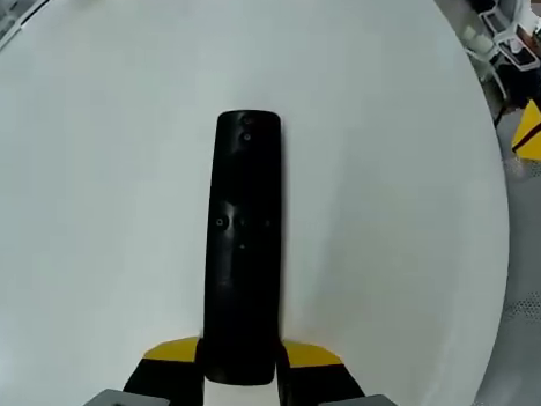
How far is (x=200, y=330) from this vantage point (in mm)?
117

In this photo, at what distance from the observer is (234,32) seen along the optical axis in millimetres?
172

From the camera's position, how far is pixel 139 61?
16.3 centimetres

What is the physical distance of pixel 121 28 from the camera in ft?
0.589

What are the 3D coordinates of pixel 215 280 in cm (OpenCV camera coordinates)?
(-2.5, 3.6, 10.7)

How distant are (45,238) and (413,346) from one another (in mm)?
268

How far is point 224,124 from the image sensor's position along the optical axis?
0.126 meters

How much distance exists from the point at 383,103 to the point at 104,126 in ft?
0.682

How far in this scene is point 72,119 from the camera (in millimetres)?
148

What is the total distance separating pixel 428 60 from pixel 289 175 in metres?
0.205

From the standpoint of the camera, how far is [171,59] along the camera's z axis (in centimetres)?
16.3

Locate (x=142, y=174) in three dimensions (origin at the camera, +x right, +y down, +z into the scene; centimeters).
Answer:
(-7.9, -1.9, 13.7)

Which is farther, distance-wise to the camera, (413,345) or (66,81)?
(66,81)

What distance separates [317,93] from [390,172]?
0.073m

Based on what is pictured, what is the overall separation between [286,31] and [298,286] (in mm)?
199

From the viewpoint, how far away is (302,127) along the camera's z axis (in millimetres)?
149

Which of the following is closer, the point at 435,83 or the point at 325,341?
the point at 325,341

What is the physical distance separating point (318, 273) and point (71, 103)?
244 mm

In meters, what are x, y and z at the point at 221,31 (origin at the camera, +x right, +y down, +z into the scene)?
(-0.038, -0.151, 0.173)

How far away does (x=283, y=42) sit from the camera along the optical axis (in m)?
0.170
